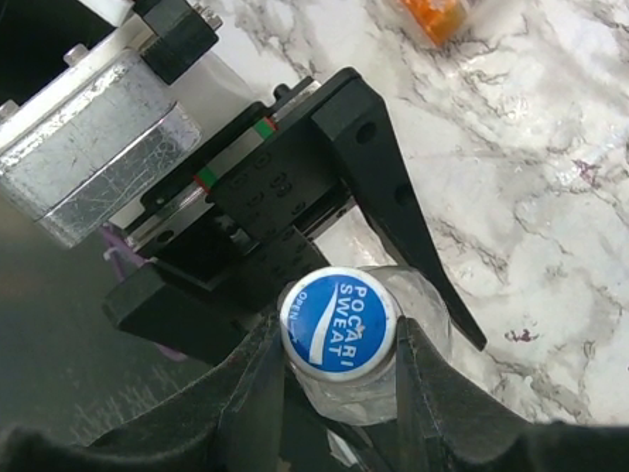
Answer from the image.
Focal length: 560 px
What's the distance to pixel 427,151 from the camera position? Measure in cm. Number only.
47
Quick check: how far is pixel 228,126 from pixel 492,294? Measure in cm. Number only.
31
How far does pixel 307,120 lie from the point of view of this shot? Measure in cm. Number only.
17
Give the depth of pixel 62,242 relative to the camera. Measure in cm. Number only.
13
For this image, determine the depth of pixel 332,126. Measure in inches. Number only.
7
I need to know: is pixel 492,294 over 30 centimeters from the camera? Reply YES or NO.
YES
